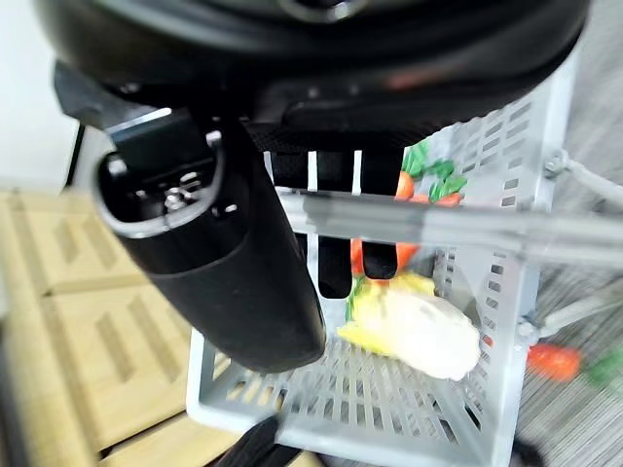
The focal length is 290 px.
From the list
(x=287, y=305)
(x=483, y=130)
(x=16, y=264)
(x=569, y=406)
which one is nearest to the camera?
(x=287, y=305)

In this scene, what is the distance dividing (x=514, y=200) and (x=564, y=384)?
0.467 metres

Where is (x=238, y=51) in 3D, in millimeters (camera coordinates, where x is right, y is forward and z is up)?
(-10, 42, 27)

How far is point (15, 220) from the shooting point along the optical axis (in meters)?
0.917

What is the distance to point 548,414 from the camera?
519 mm

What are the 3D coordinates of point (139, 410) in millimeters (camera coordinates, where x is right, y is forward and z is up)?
(-347, 590, -336)

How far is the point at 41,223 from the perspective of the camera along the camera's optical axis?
96.3 centimetres

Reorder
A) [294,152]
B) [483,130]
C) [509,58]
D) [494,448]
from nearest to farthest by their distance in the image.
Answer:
[509,58] < [294,152] < [494,448] < [483,130]

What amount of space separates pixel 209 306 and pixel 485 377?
0.271 metres

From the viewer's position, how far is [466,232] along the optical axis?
0.395 feet

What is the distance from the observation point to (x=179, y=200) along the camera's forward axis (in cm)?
5.1

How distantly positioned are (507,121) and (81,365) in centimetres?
82.7

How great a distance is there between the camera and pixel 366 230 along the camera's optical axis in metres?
0.125

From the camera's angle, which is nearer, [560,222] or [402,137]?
[402,137]

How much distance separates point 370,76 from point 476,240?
10.0 cm

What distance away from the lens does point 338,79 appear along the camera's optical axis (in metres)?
0.047

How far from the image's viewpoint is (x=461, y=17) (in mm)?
39

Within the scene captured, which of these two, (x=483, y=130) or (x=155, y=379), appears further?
(x=155, y=379)

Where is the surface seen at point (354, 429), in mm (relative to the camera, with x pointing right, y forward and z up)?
(38, 268, -170)

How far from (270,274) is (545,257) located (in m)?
0.118

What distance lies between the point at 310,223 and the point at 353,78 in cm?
8.3

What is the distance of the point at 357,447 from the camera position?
0.825 feet

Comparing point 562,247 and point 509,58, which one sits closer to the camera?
point 509,58
